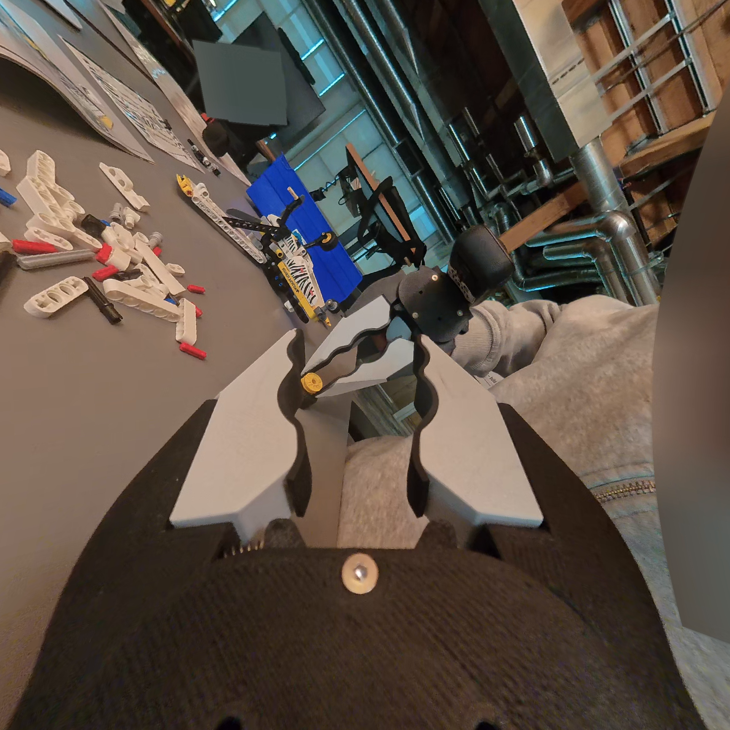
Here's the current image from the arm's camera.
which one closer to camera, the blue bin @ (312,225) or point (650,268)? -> I'd say the blue bin @ (312,225).
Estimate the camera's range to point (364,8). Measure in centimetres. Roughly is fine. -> I'd estimate 419 centimetres.
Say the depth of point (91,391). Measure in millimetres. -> Its depth is about 116 millimetres.
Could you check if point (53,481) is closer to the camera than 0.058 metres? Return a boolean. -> False
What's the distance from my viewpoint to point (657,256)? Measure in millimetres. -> That's 2283 millimetres.
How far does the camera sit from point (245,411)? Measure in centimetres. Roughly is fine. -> Looks like 9 centimetres.
